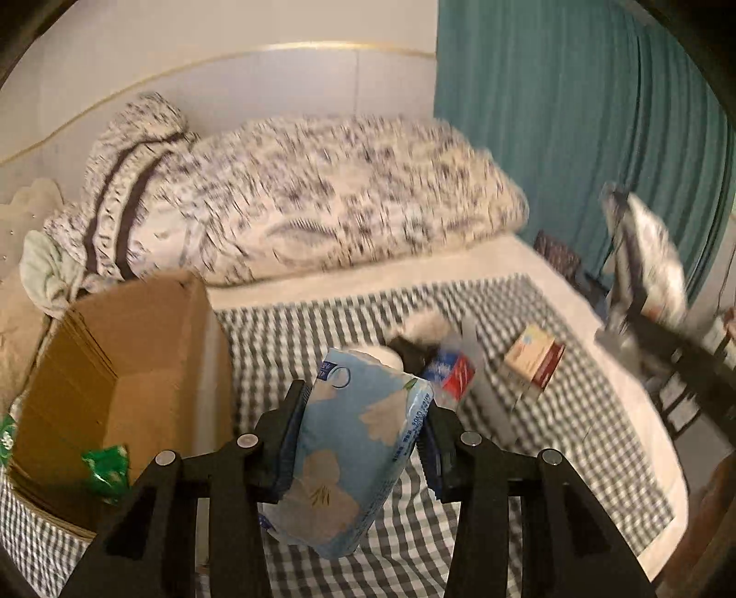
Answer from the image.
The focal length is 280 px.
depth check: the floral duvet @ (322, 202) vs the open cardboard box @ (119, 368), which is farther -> The floral duvet.
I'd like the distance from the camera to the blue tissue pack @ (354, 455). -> Approx. 86 mm.
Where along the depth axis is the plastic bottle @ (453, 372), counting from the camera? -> Approx. 297 mm.
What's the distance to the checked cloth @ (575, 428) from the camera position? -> Approx. 275 mm.
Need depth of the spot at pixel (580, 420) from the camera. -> Approx. 281 mm.
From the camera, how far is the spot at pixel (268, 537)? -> Approx. 202 mm.
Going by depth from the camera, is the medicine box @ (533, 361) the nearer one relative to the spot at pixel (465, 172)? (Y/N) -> Y.
